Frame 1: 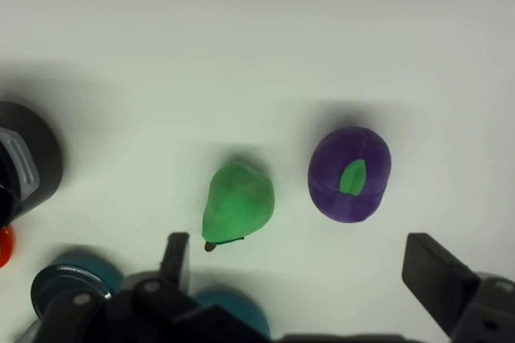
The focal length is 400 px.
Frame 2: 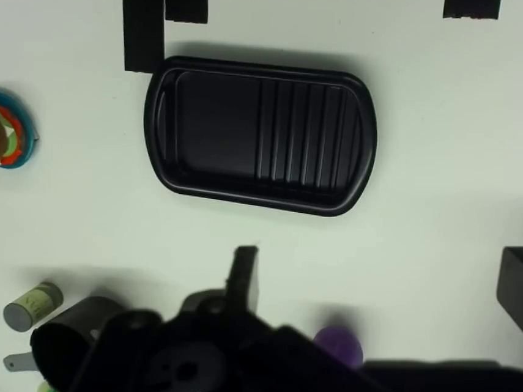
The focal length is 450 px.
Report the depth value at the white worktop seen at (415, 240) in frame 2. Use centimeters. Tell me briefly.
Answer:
50.2cm, roughly.
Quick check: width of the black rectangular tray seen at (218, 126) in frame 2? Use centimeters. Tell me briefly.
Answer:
Looks like 15.2cm.
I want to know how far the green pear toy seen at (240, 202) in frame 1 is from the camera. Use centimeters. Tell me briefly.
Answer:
Estimated at 33.8cm.
